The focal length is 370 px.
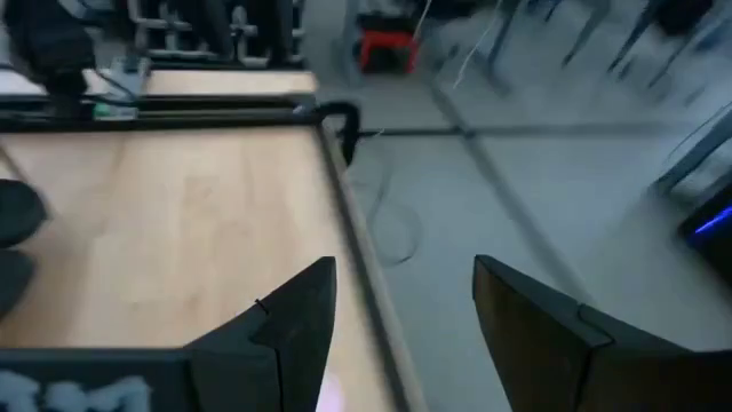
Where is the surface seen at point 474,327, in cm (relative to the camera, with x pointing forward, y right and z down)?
(136.6, 39.7, 44.3)

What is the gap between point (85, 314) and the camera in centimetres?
38.5

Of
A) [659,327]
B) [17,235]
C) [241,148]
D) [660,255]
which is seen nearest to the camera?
[17,235]

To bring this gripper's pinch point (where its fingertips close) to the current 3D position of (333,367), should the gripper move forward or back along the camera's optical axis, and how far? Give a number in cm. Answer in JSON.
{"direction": "forward", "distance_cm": 27.8}

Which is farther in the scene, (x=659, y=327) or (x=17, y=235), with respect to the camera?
(x=659, y=327)

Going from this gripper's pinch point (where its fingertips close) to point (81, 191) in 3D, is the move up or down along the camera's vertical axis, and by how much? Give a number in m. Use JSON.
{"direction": "up", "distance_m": 0.041}

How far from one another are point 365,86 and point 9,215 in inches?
89.80

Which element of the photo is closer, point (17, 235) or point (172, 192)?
point (17, 235)

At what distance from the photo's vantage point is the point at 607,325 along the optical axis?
6.4cm

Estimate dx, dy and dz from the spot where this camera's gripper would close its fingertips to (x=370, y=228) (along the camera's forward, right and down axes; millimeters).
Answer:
(1521, 1, 68)

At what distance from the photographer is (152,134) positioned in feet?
1.939

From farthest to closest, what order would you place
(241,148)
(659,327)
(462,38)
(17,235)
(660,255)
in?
(462,38)
(660,255)
(659,327)
(241,148)
(17,235)

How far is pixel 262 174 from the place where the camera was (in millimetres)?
567

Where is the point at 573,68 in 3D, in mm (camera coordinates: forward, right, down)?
(3262, 1843, -1255)

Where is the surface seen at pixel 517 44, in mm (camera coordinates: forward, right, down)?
(3458, 1421, -1555)

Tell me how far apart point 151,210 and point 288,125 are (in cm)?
27.0

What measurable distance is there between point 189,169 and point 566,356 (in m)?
0.580

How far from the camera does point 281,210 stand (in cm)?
52.4

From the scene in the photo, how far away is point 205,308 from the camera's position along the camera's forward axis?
410 millimetres

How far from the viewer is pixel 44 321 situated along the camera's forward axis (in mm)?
375

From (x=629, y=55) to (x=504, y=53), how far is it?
1586 millimetres

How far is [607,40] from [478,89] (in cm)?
227.6

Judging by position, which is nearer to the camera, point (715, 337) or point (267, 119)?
point (267, 119)

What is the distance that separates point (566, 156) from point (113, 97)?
238.1 centimetres

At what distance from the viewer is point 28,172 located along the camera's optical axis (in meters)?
0.503

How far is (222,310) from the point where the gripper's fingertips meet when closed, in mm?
361

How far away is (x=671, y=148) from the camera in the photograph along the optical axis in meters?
2.546
